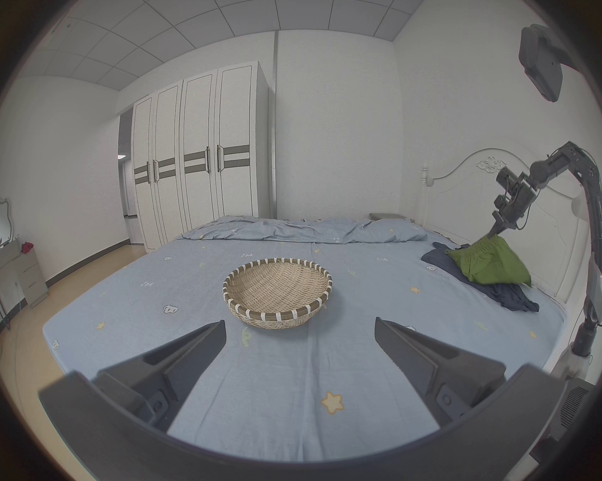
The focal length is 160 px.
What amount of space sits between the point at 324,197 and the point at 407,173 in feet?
3.357

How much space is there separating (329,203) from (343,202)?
0.160 meters

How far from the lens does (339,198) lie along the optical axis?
187.5 cm

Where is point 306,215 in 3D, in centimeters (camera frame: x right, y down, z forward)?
(6.6, -30.4, 194.1)

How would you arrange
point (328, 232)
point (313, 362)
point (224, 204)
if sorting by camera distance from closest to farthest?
1. point (313, 362)
2. point (328, 232)
3. point (224, 204)

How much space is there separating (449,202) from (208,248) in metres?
1.679

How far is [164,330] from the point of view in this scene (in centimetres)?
29.0

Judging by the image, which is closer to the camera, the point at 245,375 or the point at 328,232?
the point at 245,375

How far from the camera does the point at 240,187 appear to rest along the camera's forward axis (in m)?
1.360

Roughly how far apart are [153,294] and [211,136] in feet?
4.598

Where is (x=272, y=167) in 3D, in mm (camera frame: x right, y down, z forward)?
(-321, -830, 1762)

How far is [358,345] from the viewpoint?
29.2 centimetres

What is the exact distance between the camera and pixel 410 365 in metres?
0.055

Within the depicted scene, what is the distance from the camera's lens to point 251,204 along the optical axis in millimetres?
1413

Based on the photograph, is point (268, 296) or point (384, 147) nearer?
point (268, 296)

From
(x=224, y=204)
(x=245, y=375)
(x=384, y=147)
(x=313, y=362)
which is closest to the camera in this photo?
(x=245, y=375)

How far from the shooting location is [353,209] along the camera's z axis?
1907 mm

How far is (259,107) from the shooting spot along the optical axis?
3.991 ft

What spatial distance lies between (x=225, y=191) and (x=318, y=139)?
1.162m

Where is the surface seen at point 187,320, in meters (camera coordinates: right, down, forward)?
(-0.284, 0.201, 0.334)

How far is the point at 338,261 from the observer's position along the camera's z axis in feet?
2.214

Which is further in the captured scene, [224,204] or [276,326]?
[224,204]

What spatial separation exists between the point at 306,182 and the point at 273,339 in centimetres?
176.1
